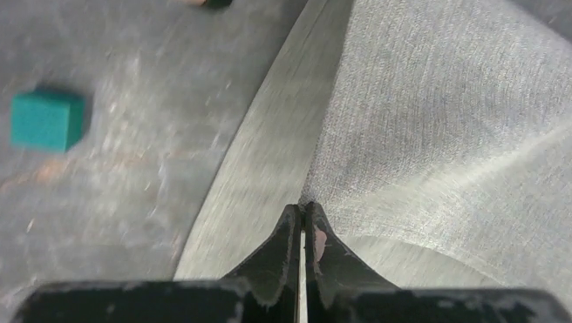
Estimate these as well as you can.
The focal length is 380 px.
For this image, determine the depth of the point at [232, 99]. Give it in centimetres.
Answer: About 23.2 cm
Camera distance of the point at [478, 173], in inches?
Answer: About 9.5 in
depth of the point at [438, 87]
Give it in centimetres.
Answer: About 21.2 cm
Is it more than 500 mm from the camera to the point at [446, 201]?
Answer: No
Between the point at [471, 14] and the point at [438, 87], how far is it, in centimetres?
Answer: About 5.2 cm
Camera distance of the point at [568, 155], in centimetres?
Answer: About 26.6 cm
